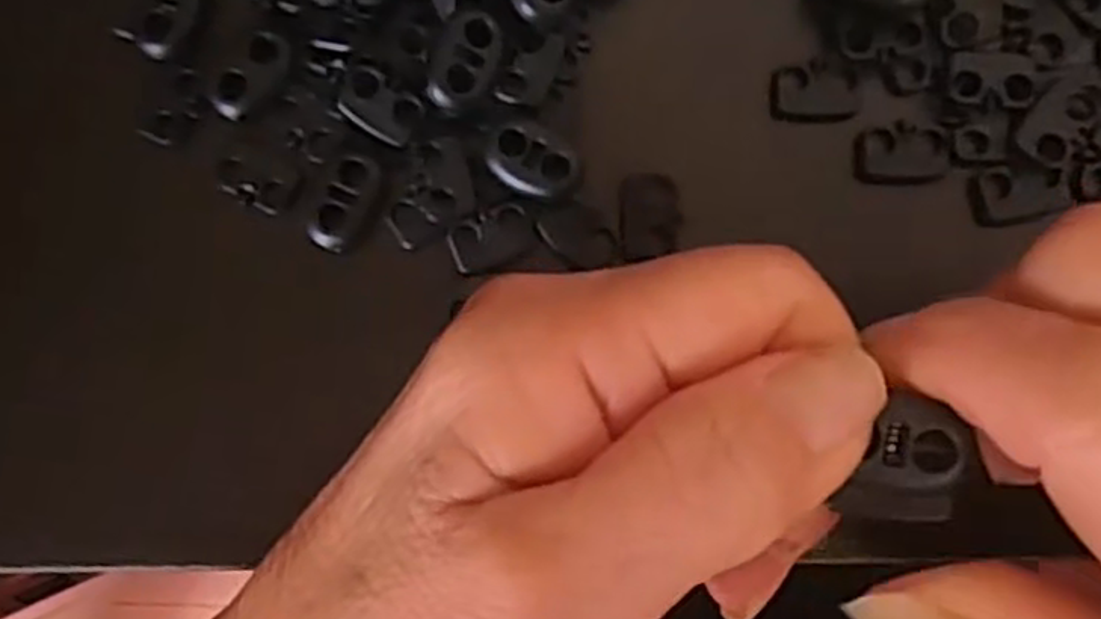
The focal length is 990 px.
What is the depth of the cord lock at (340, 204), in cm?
20.9
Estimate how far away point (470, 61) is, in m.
0.20
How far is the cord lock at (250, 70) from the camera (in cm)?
21.0
